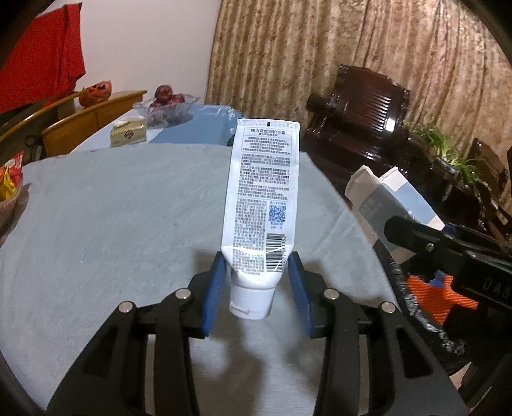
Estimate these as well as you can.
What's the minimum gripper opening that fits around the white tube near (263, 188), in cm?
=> ~4.5 cm.
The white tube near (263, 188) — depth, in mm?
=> ~125 mm.
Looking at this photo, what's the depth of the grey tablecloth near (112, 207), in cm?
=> ~28.4 cm.
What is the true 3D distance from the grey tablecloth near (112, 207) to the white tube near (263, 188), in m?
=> ~0.309 m.
